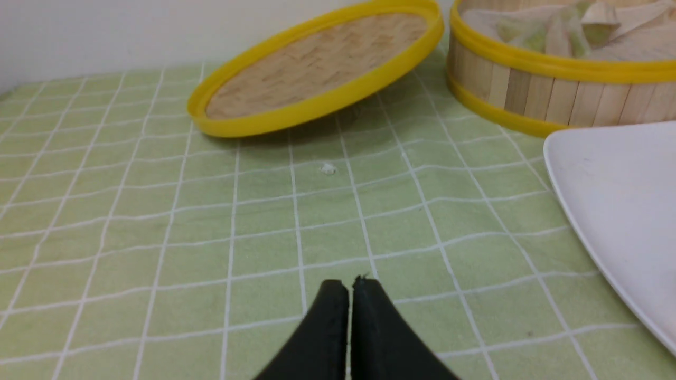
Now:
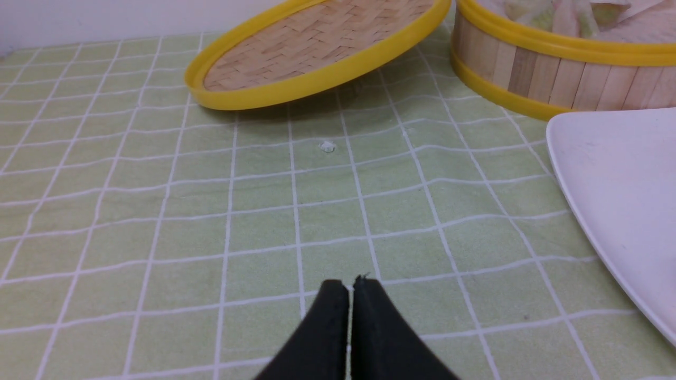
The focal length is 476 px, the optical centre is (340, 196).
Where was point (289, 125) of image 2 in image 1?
[290, 150]
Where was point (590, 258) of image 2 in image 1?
[592, 273]
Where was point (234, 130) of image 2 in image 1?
[236, 155]
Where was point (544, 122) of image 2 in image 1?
[541, 139]
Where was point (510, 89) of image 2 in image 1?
[506, 109]
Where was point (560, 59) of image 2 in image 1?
[553, 79]
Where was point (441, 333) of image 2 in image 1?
[445, 352]
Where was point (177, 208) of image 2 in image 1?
[181, 234]
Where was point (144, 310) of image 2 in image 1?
[149, 336]
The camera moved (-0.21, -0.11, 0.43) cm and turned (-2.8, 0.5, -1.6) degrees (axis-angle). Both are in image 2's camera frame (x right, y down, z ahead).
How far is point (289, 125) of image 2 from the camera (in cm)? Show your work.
In image 1: (290, 150)
Lens distortion: small
With the camera's turn undone = (290, 150) rotated by (2.8, -0.5, 1.6) degrees = (287, 125)
Disparity in x = 287 − 289 = -2 px, too small to triangulate
Estimated depth ≈ 42.2 cm
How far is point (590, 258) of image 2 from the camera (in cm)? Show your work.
In image 1: (592, 273)
Lens distortion: small
With the camera's turn undone = (592, 273) rotated by (2.8, -0.5, 1.6) degrees = (583, 256)
Disparity in x = 583 − 590 = -7 px, too small to triangulate
Estimated depth ≈ 29.4 cm
